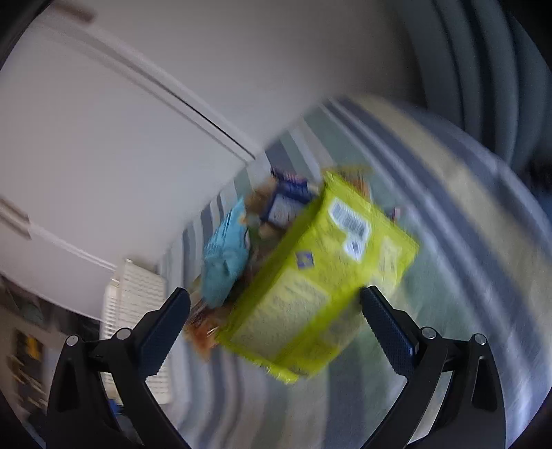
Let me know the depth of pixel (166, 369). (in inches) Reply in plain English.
It's roughly 10.3 in from the lens.

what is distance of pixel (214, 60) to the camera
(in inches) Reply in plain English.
7.5 in, roughly.

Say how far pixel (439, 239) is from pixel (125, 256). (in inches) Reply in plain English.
Estimated: 20.9 in.

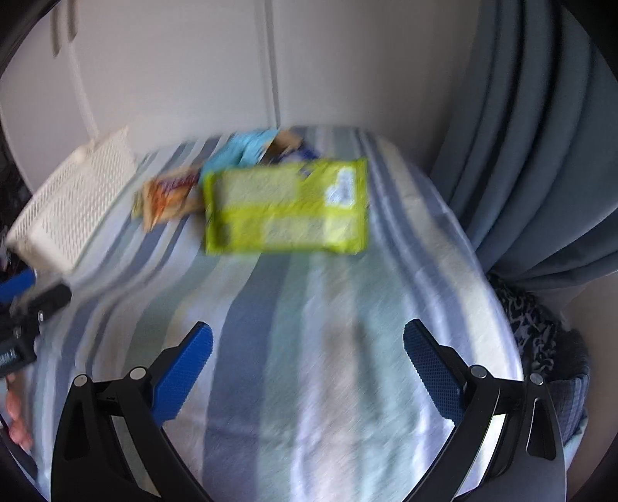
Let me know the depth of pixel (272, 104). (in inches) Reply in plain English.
It's roughly 13.9 in from the lens.

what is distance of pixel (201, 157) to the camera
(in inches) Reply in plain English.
13.5 in, roughly.

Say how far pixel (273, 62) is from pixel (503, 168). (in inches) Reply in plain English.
Estimated: 15.2 in.

